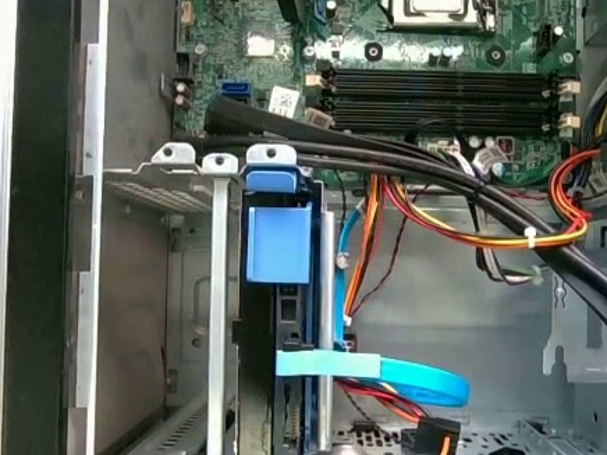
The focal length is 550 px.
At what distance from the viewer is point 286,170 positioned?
0.647 ft

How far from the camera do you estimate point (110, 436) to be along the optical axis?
24.1cm

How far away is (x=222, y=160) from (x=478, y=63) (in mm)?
210

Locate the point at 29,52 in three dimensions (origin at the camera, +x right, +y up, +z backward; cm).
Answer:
(-8.8, 5.6, -18.6)

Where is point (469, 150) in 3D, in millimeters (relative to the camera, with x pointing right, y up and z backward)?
(100, 46, -328)

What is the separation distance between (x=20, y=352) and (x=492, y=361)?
269 mm

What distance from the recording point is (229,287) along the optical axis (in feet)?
0.66

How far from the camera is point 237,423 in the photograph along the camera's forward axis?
7.63 inches

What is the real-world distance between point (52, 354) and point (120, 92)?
5.32 inches

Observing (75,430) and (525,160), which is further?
(525,160)

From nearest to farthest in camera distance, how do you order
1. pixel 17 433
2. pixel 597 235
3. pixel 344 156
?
pixel 17 433, pixel 344 156, pixel 597 235

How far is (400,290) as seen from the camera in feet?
1.14

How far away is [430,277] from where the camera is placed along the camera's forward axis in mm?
348

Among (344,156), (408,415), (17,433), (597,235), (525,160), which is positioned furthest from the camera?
(525,160)

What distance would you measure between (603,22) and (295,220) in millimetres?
253

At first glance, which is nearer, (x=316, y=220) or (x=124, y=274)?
(x=316, y=220)

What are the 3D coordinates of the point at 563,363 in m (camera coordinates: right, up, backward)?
(0.140, -0.073, -0.284)

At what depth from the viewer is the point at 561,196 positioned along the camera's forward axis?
29.3 cm

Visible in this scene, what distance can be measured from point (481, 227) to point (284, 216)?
131 millimetres

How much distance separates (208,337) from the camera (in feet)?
1.14

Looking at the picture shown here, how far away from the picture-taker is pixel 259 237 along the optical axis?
0.19 m

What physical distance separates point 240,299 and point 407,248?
178 millimetres

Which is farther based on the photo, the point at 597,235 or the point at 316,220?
the point at 597,235
